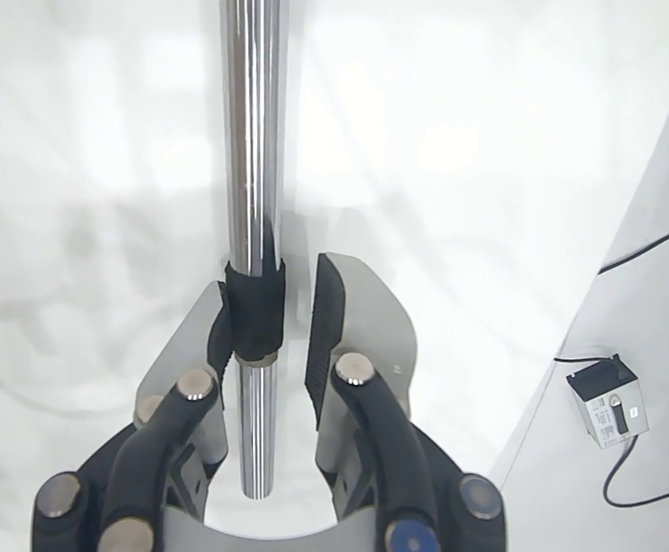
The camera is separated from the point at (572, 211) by 13.5 centimeters.
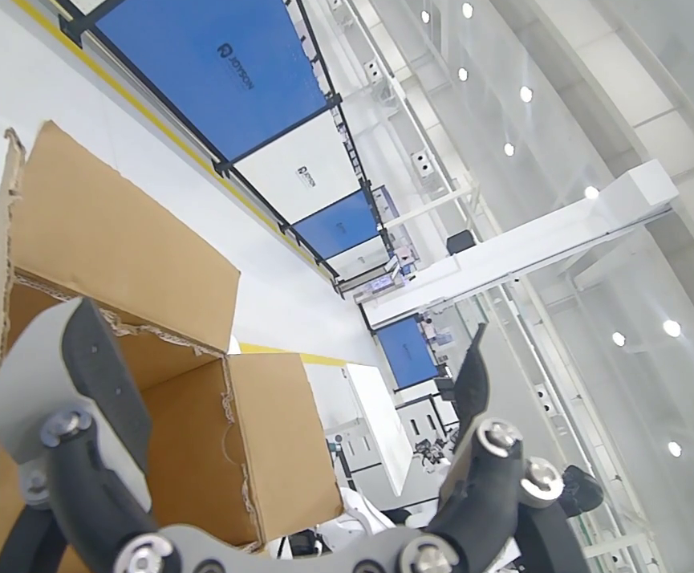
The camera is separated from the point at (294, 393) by 53.8 centimeters.
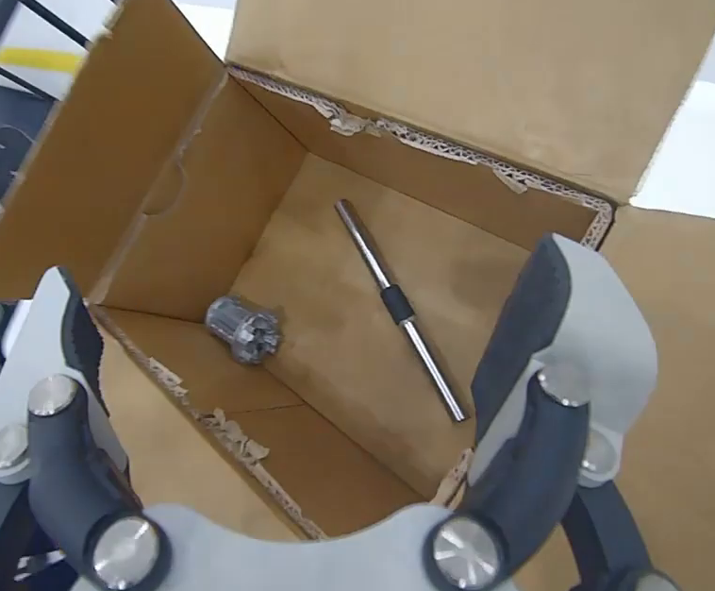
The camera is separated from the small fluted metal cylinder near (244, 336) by 40.7 centimeters.
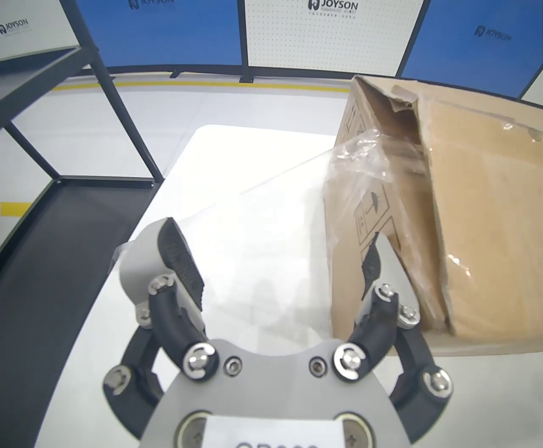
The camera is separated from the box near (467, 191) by 9.2 centimeters.
